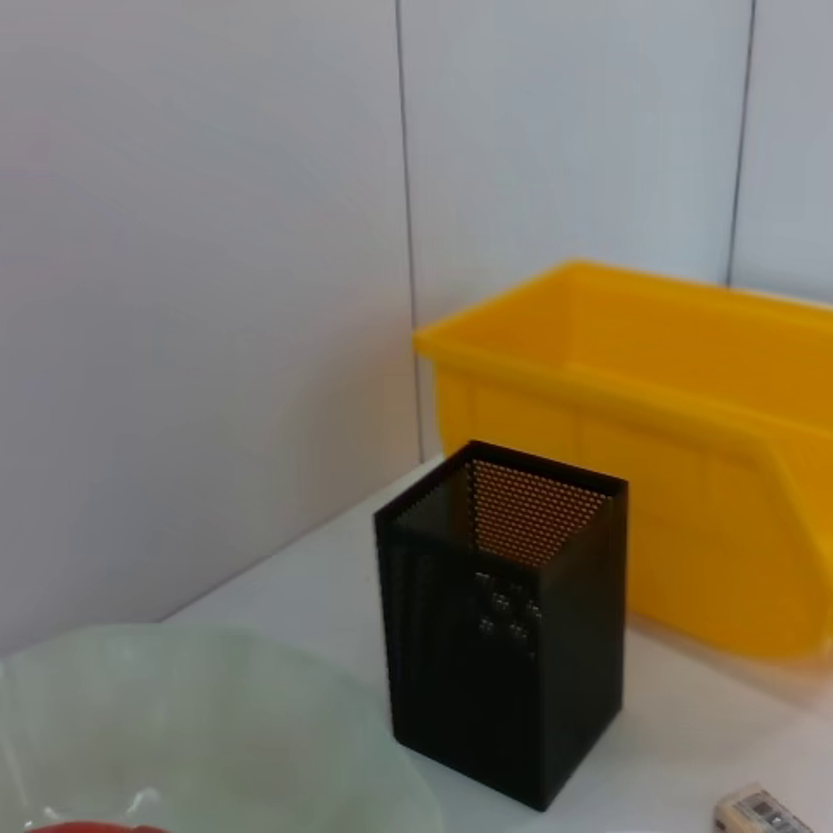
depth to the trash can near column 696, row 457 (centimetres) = 42.7
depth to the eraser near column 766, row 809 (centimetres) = 38.2
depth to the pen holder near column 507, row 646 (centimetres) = 37.4
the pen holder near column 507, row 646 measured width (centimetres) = 9.5
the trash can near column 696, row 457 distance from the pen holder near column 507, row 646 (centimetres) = 11.8
